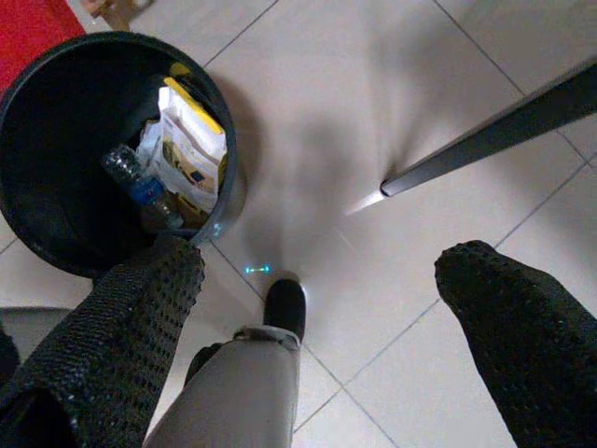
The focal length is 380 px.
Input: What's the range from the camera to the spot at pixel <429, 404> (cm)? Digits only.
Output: 62.1
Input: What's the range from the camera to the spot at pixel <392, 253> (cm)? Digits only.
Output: 61.7
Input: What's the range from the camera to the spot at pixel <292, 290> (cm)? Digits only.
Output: 60.6
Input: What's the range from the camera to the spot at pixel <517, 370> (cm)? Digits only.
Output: 7.2
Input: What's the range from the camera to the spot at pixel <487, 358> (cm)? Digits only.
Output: 8.2
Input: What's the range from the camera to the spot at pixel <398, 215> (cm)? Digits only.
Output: 61.5
